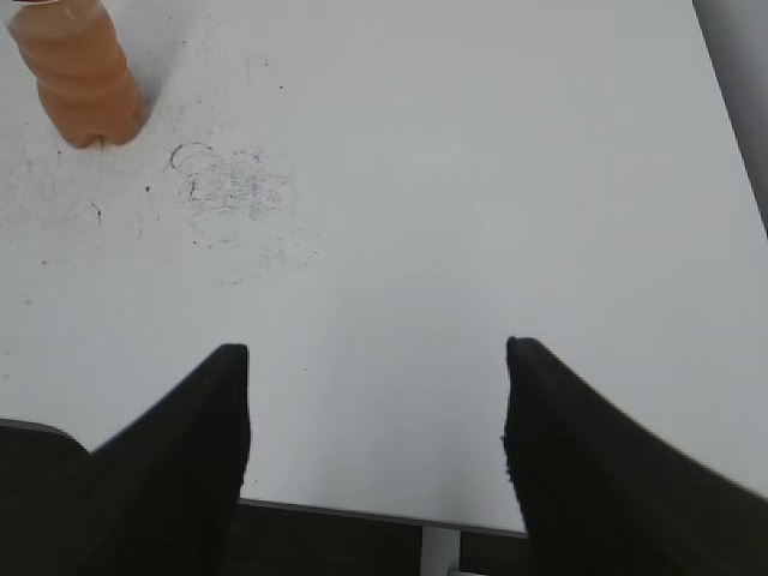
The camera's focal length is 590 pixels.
sensor-to-bottle distance (mm) = 369
the bottle lateral displacement from the gripper axis (mm) = left 175
the bottle up/down from approach axis (gripper frame) (mm) = up 19
